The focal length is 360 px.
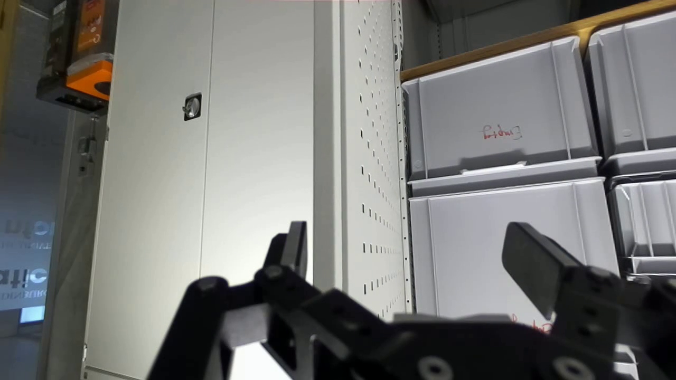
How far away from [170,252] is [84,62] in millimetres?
1131

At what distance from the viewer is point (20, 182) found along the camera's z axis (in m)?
2.114

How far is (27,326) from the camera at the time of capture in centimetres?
212.2

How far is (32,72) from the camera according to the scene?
7.072ft

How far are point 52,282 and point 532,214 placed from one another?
8.578ft

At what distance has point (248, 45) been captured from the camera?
1216 millimetres

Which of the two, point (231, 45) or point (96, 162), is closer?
point (231, 45)

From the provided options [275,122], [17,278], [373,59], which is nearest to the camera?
[373,59]

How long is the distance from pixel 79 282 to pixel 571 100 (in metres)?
2.443

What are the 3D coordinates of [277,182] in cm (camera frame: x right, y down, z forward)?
(-16.3, -1.9, 107.1)

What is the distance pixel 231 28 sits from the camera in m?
1.270

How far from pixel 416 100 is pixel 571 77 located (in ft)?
1.076

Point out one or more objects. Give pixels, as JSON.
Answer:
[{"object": "perforated cabinet door", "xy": [372, 158]}]

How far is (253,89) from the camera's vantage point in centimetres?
117.4

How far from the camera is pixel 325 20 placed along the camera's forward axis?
279 mm

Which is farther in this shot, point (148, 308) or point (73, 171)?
point (73, 171)

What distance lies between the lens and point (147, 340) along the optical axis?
1258 millimetres

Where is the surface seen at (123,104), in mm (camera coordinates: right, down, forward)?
(-894, -362, 1545)
